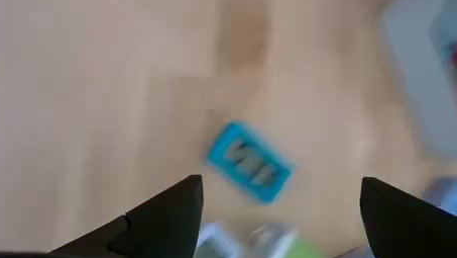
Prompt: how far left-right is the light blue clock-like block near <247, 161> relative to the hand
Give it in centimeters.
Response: left 1.3cm

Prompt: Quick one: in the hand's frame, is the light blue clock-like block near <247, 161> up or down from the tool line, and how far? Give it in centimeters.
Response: down 5.4cm

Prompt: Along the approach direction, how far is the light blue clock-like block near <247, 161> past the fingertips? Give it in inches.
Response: 5.5in

